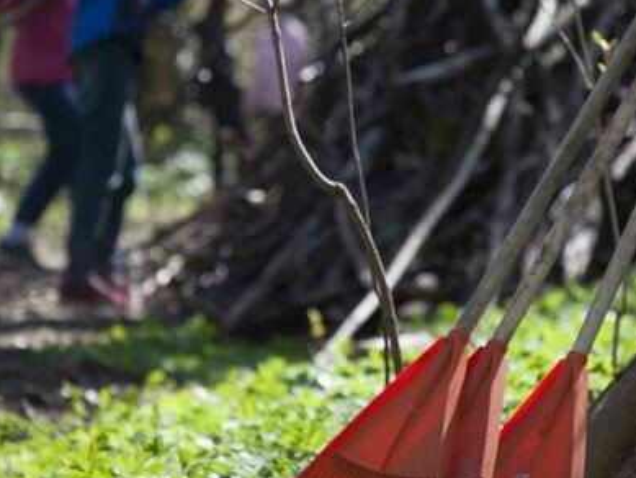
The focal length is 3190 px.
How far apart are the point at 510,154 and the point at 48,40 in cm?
316

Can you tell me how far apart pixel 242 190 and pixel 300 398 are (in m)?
7.38

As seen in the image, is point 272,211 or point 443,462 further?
point 272,211

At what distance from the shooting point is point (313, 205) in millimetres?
15191

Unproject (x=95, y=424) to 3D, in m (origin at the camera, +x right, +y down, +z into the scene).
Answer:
(-0.67, 0.56, 9.60)

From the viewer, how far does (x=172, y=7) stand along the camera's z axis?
14.4 meters

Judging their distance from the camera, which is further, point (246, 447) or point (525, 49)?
point (525, 49)

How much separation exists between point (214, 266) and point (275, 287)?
1321 millimetres

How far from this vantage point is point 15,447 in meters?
9.48

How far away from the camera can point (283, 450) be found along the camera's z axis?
24.6 feet

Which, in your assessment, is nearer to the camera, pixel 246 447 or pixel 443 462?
pixel 443 462

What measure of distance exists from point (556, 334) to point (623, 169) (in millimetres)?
4307

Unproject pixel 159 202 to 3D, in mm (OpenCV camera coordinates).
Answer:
(-1337, -310, 26953)

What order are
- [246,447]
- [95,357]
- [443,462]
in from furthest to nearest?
[95,357], [246,447], [443,462]

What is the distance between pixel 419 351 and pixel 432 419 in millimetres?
4731

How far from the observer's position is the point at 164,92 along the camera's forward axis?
34.7 meters

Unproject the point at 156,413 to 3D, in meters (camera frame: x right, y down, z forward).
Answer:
(-0.48, 0.51, 9.45)

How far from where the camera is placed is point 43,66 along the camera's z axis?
1648cm

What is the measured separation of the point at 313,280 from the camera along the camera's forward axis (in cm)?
1447

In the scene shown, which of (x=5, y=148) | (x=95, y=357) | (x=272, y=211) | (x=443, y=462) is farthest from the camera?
(x=5, y=148)

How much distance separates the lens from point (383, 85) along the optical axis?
1543 centimetres

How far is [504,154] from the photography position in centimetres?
1462

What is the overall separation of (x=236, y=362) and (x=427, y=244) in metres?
1.83
